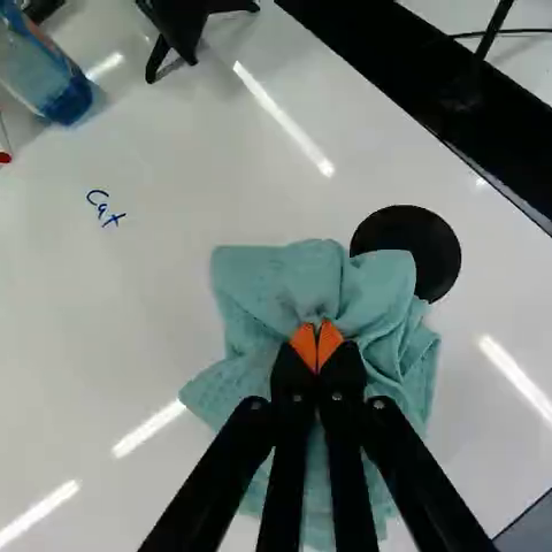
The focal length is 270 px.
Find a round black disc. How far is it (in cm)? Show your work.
Location: (424, 246)
Edge pixels: (366, 218), (458, 275)
Size in pixels = √((458 − 366)² + (275 − 218)²) = 108 px
Physical size ≈ 8.7 cm
Distance = focal length × physical size ÷ size in pixels = 270 × 8.7 ÷ 108 = 21.8 cm
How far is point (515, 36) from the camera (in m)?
0.248
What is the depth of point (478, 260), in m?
0.215
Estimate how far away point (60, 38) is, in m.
0.358
